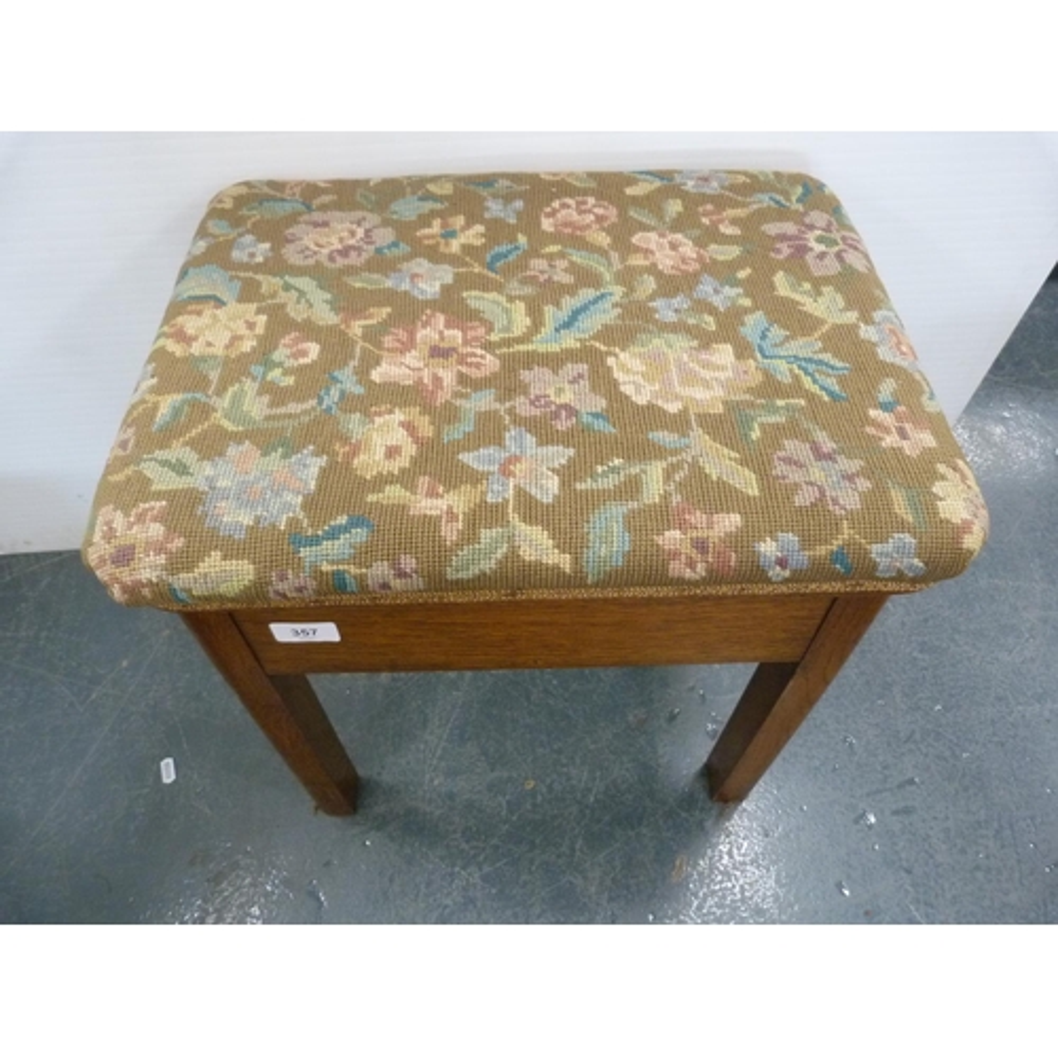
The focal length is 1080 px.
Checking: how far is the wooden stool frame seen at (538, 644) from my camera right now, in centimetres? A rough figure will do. Roughly 65 centimetres.
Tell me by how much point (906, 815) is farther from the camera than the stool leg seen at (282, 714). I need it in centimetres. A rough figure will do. Roughly 17 centimetres.
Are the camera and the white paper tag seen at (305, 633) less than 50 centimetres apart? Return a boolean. False
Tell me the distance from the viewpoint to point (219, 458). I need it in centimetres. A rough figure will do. Roughly 58 centimetres.
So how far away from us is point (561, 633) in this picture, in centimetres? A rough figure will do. Roughly 64 centimetres.
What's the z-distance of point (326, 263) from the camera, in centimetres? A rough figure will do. Roughly 68 centimetres.
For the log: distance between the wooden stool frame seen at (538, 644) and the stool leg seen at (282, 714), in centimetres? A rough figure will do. Roughly 19 centimetres.
